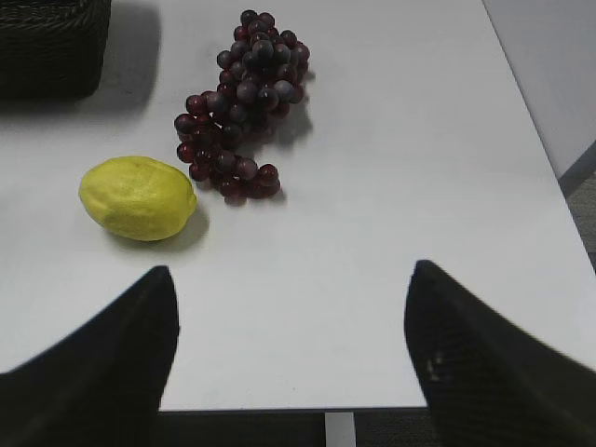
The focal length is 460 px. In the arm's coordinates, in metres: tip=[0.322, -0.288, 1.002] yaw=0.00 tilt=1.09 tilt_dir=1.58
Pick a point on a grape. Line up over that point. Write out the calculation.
Grape: pixel (243, 103)
Spot straight below the gripper: below the image
Offset right in the image: about -0.044 m
Offset up in the image: about 0.263 m
Image right, in the arm's axes = (cos(yaw), sin(yaw)) = (cos(0.00), sin(0.00)) = (1.000, 0.000)
Image up, in the arm's axes = (-sin(yaw), cos(yaw)) = (0.000, 1.000)
Move = offset right * image right + offset up * image up = -0.044 * (1.000, 0.000) + 0.263 * (0.000, 1.000) = (-0.044, 0.263) m
Target = tip + move = (0.322, -0.288) + (-0.044, 0.263) = (0.278, -0.025) m
Distance to move = sqrt((-0.044)^2 + 0.263^2) = 0.267 m
Lined up before the move (within 0.02 m)? 0.267 >= 0.02, so no
